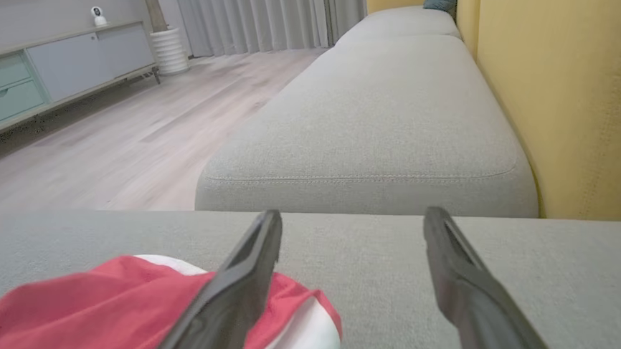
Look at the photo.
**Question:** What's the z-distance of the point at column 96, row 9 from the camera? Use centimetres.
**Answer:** About 286.9 centimetres.

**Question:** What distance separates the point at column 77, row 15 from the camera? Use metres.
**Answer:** About 2.751 metres.

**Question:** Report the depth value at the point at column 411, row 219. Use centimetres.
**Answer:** About 36.3 centimetres.

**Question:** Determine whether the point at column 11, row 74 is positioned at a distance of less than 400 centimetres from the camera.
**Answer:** Yes.

